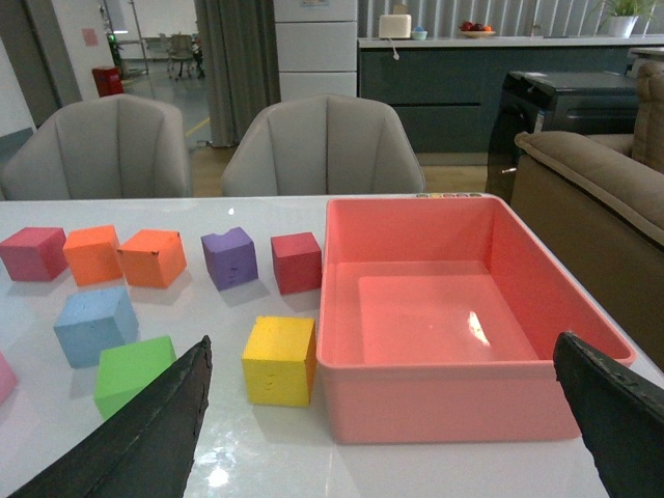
(1) i need the depth for pixel [509, 273]
Solution: 0.536 m
(2) i need the depth for pixel [97, 347]
Solution: 0.445 m
(3) i need the depth for pixel [246, 403]
Solution: 0.412 m
(4) i need the depth for pixel [517, 347]
Solution: 0.469 m
(5) i need the depth for pixel [343, 300]
Solution: 0.556 m
